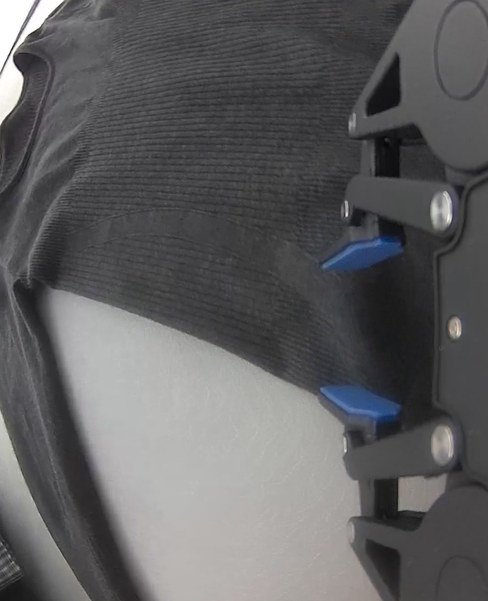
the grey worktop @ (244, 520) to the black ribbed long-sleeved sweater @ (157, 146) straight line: 0.25 metres.
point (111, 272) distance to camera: 0.27 metres.
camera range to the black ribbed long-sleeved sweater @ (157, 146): 0.26 metres.
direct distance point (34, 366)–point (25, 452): 0.09 metres.
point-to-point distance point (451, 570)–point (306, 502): 0.16 metres.
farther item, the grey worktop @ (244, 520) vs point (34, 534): Point (34, 534).
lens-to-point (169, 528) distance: 0.24 metres.
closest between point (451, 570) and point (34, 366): Point (451, 570).
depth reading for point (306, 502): 0.19 metres.
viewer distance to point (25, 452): 0.32 metres.
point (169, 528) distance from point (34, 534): 0.21 metres.
